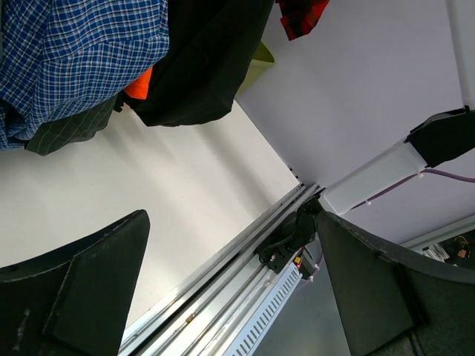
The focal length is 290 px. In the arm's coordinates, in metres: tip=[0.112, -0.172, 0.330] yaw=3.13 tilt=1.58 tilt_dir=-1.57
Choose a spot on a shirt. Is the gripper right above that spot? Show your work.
Shirt: pixel (73, 52)
Going straight down, the gripper lands at: (78, 336)
Error right in the image ≈ -0.112 m
Error up in the image ≈ 0.115 m
Image right, in the arm's axes = (cos(yaw), sin(yaw)) = (cos(3.13), sin(3.13)) = (-1.000, 0.012)
Image up, in the arm's axes = (-sin(yaw), cos(yaw)) = (-0.012, -1.000)
Move = error right · image right + error up · image up = -0.112 · (-1.000, 0.012) + 0.115 · (-0.012, -1.000) = (0.111, -0.116) m
Goal = tip + move = (0.112, -0.172) + (0.111, -0.116) = (0.223, -0.288) m
Distance to move = √(0.111² + (-0.116)²) = 0.161 m
Lined up (within 0.02 m)? 0.161 ≥ 0.02, so no
